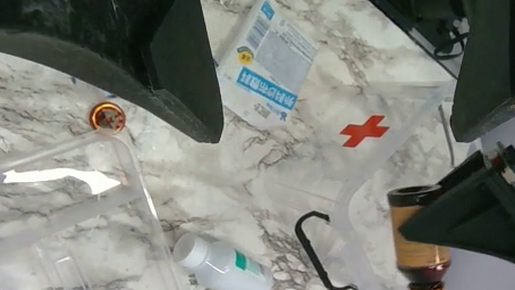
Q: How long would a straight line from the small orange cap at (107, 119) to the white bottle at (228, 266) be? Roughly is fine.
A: 0.16 m
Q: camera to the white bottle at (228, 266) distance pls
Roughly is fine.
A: 0.41 m
